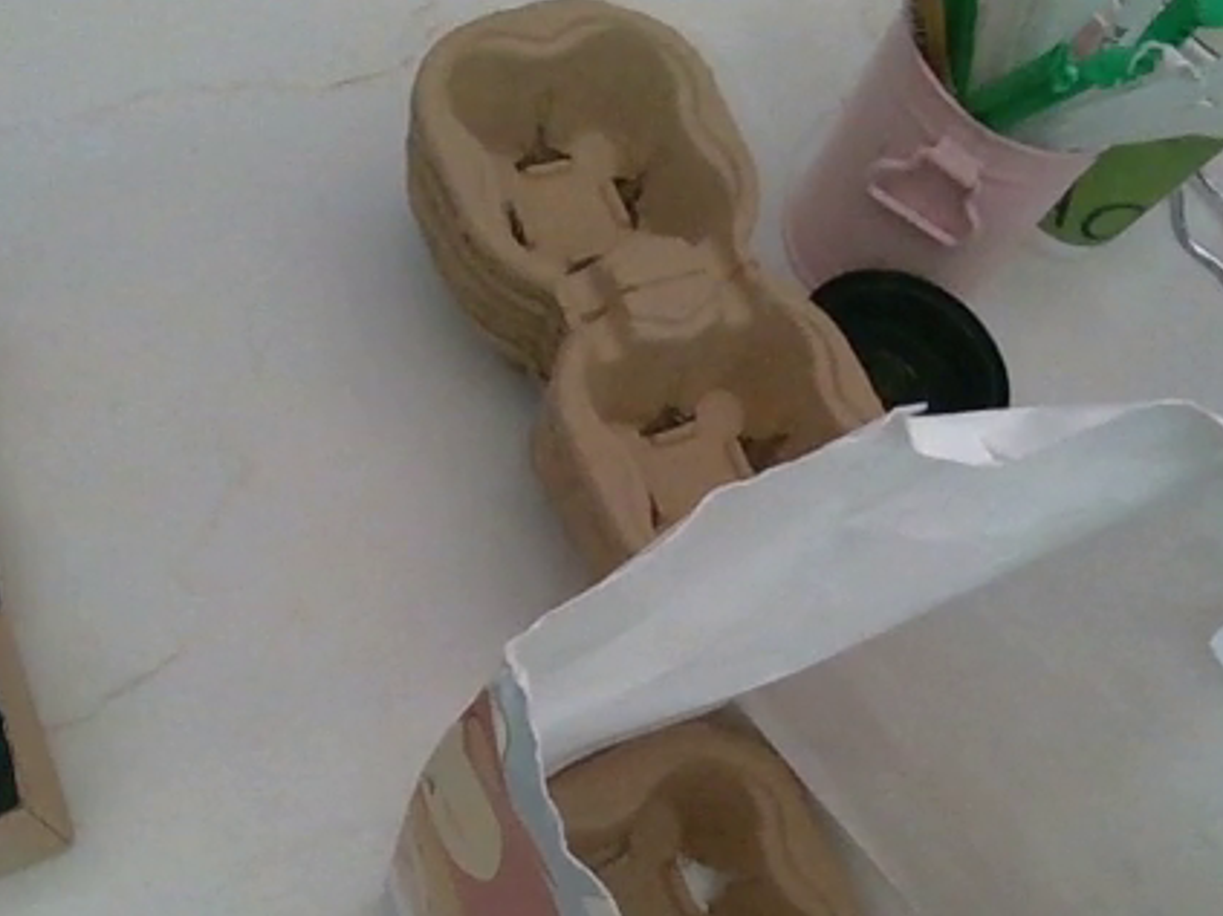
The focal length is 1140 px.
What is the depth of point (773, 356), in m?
0.387
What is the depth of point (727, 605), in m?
0.138
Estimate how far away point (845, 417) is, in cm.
37.1
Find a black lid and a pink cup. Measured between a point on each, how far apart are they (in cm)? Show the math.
Black lid: at (923, 345), depth ≈ 45.4 cm
Pink cup: at (915, 192), depth ≈ 41.5 cm
Difference in the image plane ≈ 4.8 cm
Depth difference = 45.4 - 41.5 = 3.9 cm
Total distance = √(difference in the image plane² + depth difference²) = √(4.8² + 3.9²) = 6.2 cm
